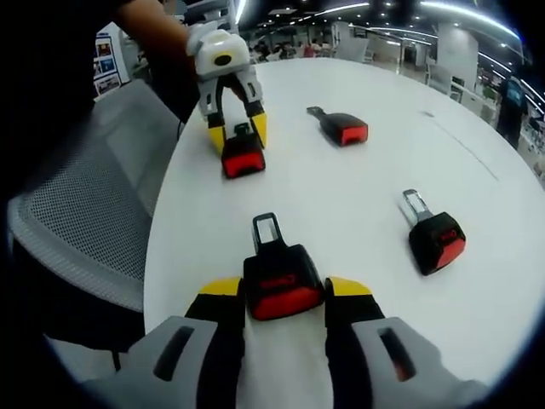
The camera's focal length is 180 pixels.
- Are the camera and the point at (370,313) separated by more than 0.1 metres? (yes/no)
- no
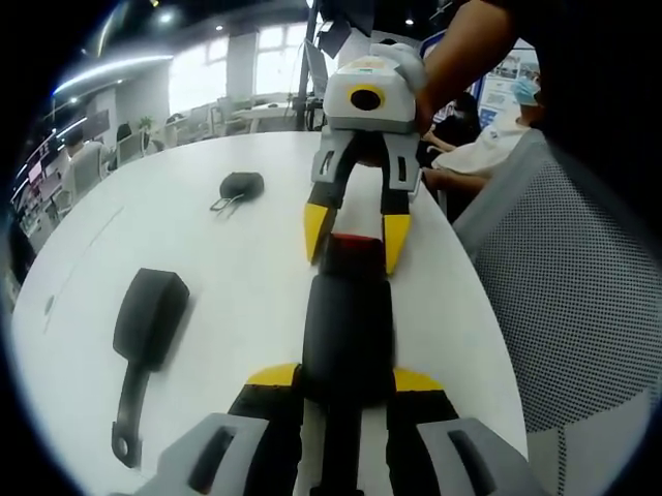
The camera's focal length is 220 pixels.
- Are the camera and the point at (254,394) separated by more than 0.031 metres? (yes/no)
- yes
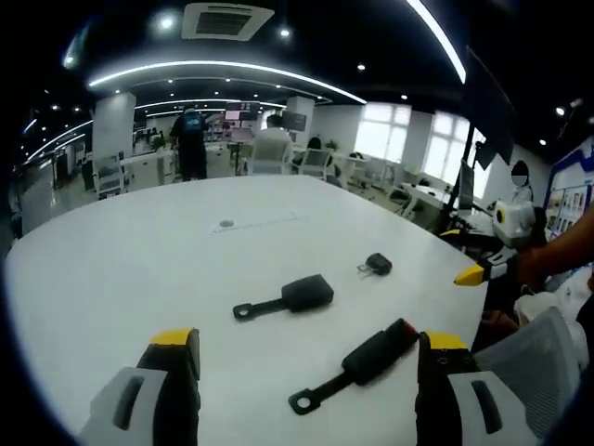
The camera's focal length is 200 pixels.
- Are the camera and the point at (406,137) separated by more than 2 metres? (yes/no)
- yes
